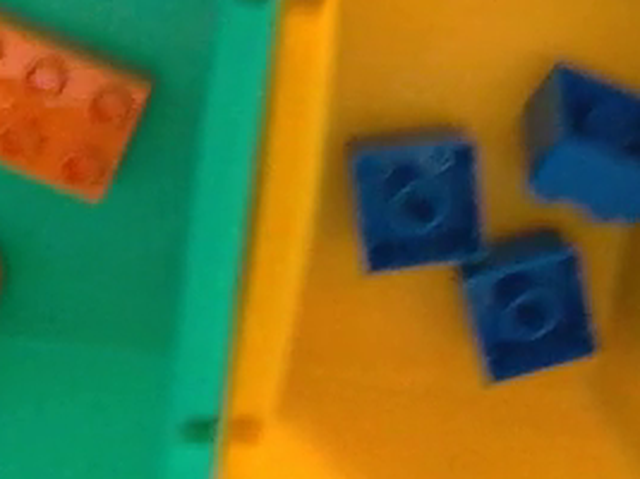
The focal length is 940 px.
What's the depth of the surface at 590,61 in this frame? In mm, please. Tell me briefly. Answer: Maybe 247 mm.
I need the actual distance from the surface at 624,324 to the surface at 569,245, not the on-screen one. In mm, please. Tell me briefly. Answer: My estimate is 35 mm.
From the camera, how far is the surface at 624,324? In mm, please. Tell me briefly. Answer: It's about 262 mm away.
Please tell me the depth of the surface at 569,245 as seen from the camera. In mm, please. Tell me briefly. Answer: Depth: 244 mm.
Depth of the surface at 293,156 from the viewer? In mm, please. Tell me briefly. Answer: Its depth is about 175 mm.
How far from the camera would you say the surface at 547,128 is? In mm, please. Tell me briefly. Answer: Close to 230 mm.
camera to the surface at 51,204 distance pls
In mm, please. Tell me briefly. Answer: It's about 252 mm away.
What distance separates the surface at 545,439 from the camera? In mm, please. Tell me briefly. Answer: Somewhere near 256 mm.
